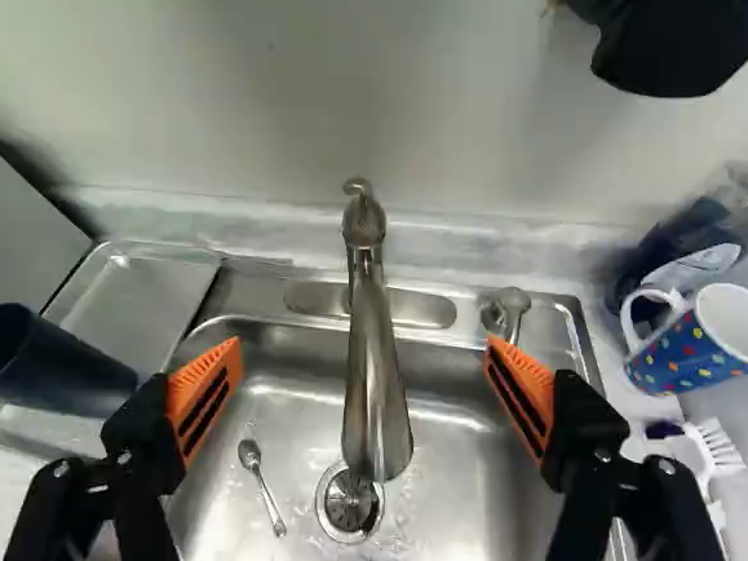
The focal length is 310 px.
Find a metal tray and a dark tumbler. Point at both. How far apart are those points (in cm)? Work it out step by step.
Metal tray: pixel (142, 300), depth ~ 49.6 cm
Dark tumbler: pixel (34, 358), depth ~ 28.0 cm
Gap across the image ~ 6.0 cm
Depth gap = 49.6 - 28.0 = 21.6 cm
Total distance = sqrt(gap across the image**2 + depth gap**2) = sqrt(6.0**2 + 21.6**2) = 22.4 cm
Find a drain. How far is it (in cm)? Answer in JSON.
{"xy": [349, 502], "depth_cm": 50.9}
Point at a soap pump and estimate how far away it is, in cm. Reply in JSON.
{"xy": [508, 309], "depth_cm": 39.9}
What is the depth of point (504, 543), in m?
0.45
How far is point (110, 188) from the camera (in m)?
0.50
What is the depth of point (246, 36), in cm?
29.6
